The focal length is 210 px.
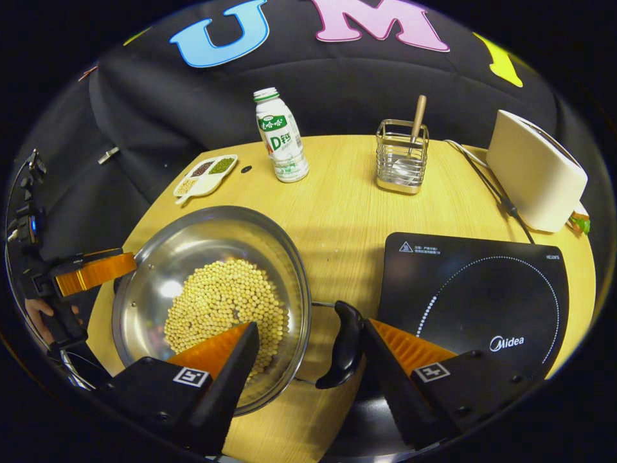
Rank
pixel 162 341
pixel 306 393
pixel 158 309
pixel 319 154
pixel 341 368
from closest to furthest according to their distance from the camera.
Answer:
pixel 341 368 → pixel 306 393 → pixel 162 341 → pixel 158 309 → pixel 319 154

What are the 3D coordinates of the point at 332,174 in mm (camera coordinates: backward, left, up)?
(-377, -46, 123)

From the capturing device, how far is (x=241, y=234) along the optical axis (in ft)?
0.80

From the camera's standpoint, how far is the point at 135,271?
0.20 meters

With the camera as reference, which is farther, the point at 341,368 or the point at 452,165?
the point at 452,165

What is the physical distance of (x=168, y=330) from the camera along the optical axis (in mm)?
199

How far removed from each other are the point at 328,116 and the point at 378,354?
0.64 m

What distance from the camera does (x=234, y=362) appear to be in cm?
8.5

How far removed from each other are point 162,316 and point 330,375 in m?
0.24

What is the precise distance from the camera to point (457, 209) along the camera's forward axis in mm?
258

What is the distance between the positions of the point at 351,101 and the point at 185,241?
1.867 ft

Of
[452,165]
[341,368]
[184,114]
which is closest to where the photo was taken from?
[341,368]

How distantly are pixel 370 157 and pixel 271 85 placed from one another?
38.6 cm

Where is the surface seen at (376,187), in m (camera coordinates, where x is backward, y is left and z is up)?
(-0.328, -0.116, 0.085)

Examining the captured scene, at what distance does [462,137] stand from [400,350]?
719mm

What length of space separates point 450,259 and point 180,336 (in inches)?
13.06

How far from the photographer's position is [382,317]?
15.2 cm

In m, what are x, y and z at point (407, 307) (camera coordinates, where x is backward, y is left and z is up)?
(-0.153, -0.086, -0.074)

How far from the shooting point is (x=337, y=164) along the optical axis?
1.290 feet

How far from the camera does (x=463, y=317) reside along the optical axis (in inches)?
5.14

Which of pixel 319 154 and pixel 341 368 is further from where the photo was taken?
pixel 319 154

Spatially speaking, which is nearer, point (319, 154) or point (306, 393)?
point (306, 393)

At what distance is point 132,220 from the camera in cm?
66.1
